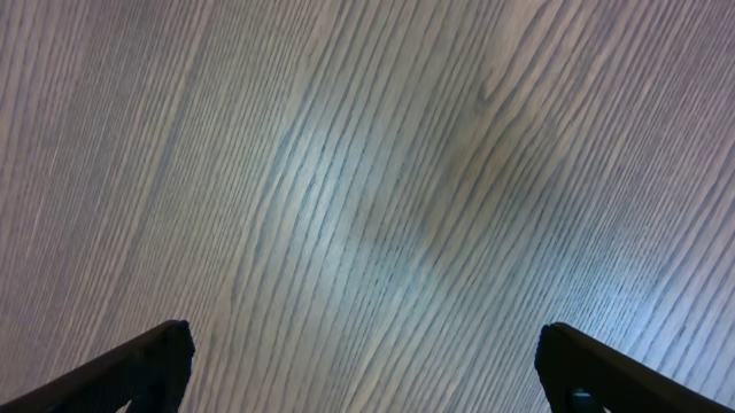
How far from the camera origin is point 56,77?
0.29 meters

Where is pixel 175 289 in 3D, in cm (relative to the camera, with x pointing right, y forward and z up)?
(-15.2, 29.7, -6.8)

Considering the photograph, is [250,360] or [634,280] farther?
[250,360]

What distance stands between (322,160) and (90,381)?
223mm

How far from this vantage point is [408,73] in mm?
264

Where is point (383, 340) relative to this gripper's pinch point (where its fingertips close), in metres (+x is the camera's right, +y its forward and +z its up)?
(0.014, 0.187, -0.068)

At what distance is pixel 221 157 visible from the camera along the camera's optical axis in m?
0.28

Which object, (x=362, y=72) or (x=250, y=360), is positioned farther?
(x=250, y=360)

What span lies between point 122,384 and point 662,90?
32.2 centimetres

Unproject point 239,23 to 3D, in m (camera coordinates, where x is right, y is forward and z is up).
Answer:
(-0.092, 0.274, 0.135)

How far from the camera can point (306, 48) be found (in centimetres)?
27.0

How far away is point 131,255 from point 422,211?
23.5 cm

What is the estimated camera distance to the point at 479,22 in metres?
0.26

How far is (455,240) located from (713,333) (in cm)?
18.7

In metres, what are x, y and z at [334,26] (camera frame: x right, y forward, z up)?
(-0.021, 0.267, 0.128)

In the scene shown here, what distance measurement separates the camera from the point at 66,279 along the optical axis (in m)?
0.31

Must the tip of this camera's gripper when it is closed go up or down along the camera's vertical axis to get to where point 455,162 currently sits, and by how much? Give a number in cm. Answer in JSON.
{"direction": "up", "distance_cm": 6.5}

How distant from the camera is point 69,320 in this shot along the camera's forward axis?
12.22 inches

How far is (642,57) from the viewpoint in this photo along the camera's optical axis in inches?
9.70

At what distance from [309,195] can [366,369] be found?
0.462 ft

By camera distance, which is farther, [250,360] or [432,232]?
[250,360]

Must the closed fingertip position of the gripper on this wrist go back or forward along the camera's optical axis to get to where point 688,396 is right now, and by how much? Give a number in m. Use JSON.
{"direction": "back", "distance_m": 0.036}

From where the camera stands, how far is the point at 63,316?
311mm

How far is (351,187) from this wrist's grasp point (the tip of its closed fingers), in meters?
0.19

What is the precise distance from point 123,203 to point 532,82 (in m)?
0.32
